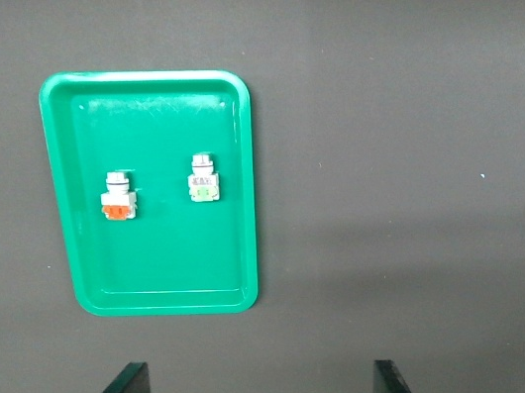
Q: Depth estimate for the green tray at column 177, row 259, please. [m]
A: 0.568 meters from the camera.
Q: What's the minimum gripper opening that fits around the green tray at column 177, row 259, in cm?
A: About 26.5 centimeters.
